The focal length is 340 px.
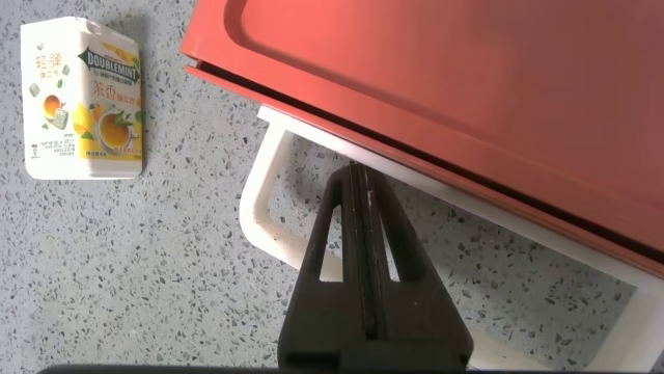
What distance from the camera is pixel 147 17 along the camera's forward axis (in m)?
0.200

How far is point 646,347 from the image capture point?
10.3 centimetres

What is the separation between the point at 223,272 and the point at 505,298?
0.146 metres

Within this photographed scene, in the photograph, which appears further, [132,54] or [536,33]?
[132,54]

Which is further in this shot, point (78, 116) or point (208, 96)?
point (208, 96)

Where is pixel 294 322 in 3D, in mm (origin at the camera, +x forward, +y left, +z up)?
(90, 9, -35)

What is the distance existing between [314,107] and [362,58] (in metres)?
0.018

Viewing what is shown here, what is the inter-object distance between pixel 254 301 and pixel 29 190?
18.0cm

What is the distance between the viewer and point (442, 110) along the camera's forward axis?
0.085 m

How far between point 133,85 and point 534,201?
0.681ft

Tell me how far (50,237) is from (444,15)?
26.9cm

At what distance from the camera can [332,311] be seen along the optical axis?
0.092 meters

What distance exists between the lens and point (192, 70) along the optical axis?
10.2 centimetres

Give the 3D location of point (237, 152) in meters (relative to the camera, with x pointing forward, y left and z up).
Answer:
(0.186, 0.051, 0.021)

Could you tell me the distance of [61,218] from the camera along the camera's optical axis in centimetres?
22.1

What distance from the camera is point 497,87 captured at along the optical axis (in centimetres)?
8.3

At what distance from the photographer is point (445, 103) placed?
85 millimetres

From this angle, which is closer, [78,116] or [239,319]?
[78,116]

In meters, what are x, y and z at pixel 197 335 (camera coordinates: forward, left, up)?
(0.196, 0.077, -0.085)

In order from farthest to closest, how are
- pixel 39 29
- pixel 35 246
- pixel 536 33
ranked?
pixel 35 246 → pixel 39 29 → pixel 536 33

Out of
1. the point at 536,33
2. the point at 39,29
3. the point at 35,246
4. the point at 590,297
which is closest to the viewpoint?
the point at 536,33

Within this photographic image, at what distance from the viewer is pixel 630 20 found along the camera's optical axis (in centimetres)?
7.7

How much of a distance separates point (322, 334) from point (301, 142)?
0.362ft
